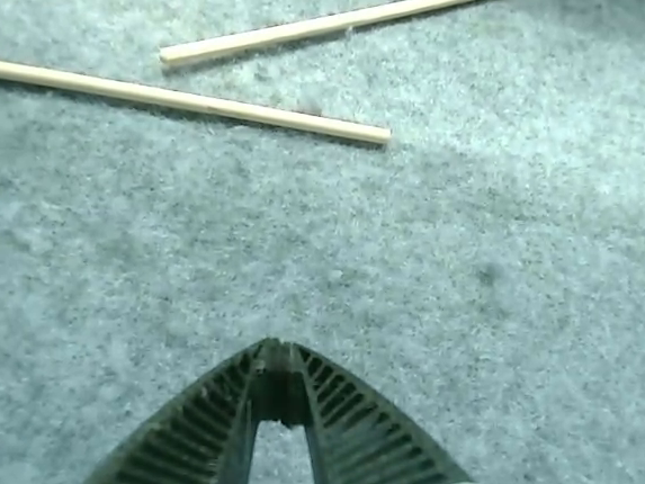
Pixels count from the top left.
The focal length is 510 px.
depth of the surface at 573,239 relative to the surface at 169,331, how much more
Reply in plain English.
4.1 centimeters behind.
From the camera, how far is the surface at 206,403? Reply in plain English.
Depth: 10.2 centimeters.
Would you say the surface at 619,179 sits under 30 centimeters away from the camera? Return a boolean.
True
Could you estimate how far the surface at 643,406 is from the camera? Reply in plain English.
That's 17.8 centimeters.
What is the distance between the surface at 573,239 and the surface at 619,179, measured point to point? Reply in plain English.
Best guess: 4.1 centimeters.
